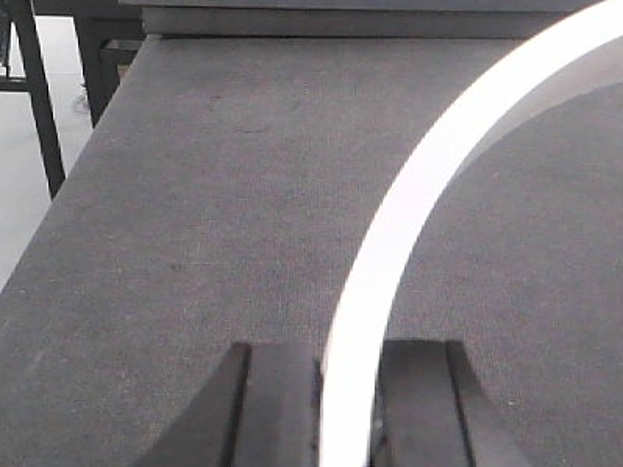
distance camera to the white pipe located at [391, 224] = 11 centimeters.
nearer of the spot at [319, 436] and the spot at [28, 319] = The spot at [319, 436].
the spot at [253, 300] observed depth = 56 centimeters.
